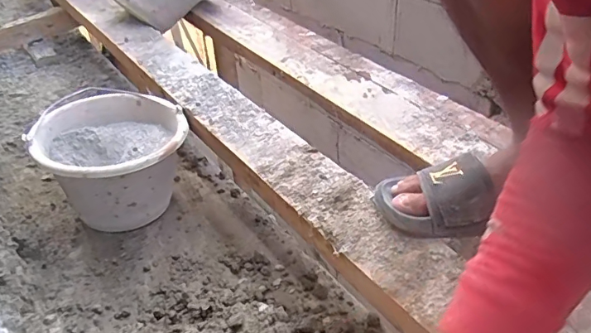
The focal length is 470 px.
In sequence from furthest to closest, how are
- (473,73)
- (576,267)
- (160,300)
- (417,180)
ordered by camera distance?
(473,73)
(160,300)
(417,180)
(576,267)

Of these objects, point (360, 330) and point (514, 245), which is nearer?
point (514, 245)

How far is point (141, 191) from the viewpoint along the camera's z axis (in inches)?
28.73

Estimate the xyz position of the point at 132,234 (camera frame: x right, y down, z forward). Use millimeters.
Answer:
(-270, 113, 774)

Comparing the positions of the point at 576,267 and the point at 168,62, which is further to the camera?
the point at 168,62

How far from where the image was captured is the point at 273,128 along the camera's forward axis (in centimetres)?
72.6

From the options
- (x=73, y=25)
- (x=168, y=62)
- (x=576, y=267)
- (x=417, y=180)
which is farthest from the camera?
(x=73, y=25)

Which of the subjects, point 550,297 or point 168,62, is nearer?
point 550,297

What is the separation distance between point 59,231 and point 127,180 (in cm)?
16.1

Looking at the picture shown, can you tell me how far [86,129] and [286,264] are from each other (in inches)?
16.17

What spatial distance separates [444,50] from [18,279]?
109.3 centimetres

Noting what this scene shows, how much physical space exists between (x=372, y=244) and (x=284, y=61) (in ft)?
1.630

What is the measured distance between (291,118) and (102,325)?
5.037 ft

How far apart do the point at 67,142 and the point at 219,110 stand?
10.15 inches

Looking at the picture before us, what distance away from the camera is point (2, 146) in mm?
933

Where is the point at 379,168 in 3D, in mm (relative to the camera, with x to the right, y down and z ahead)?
(330, 8, 1837)

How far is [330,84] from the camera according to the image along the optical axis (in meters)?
0.845

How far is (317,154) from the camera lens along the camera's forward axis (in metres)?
0.670

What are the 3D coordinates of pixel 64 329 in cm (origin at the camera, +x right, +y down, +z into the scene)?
(-27.9, 19.6, 56.4)

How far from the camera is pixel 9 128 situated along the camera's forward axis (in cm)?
99.3

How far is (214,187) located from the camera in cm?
89.1

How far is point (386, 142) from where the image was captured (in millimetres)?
714

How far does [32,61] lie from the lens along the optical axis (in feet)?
4.200
